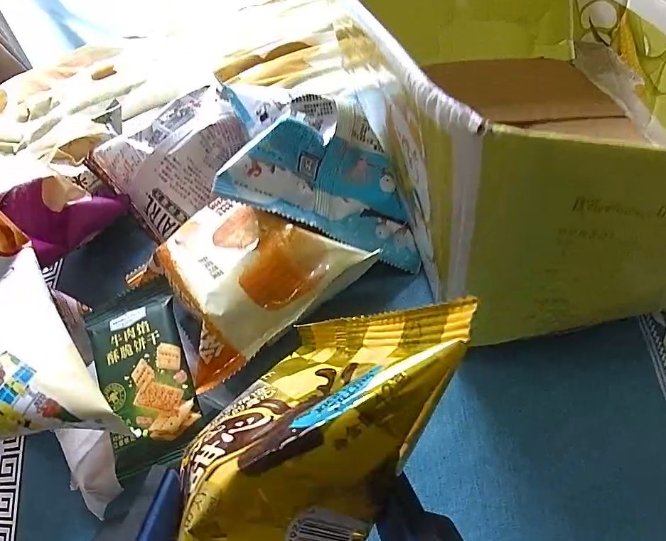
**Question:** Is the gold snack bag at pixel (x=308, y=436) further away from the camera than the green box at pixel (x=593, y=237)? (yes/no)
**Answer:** No

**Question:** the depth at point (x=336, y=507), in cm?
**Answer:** The depth is 8.7 cm.

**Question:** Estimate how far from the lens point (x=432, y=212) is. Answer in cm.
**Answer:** Maybe 16.0 cm.

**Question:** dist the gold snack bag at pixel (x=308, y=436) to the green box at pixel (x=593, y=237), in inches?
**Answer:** About 4.4 in, straight-line.

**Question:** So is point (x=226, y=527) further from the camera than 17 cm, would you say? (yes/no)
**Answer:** No

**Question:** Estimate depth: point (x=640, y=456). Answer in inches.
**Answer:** The depth is 5.8 in.

